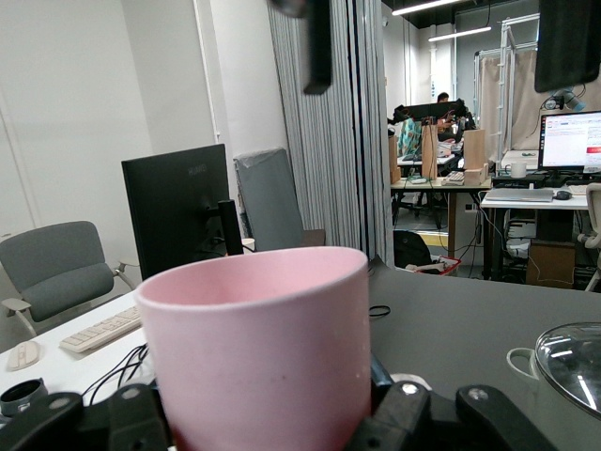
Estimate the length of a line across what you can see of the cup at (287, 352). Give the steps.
Physical size ≈ 6.0 cm
Edge pixels: (155, 370), (369, 342)
Apparent size = √((369 − 155)² + (370 − 342)²) = 216 px
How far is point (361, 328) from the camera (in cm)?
10.1
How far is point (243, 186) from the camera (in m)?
2.196
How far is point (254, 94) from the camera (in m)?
2.313
